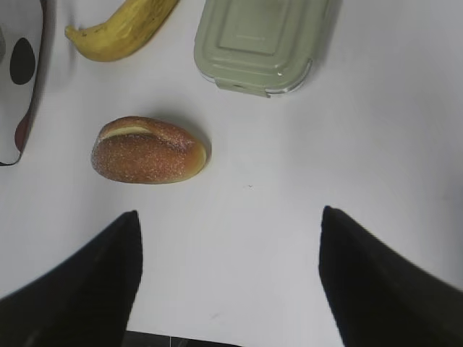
Input: If a tool must reach the banana from the side not facing the green lid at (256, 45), is that right or left, from the camera's view?
Output: Left
Input: Approaching the green lid to sweep it over to the banana: come at it from the left or right, in camera terms?
Output: Right
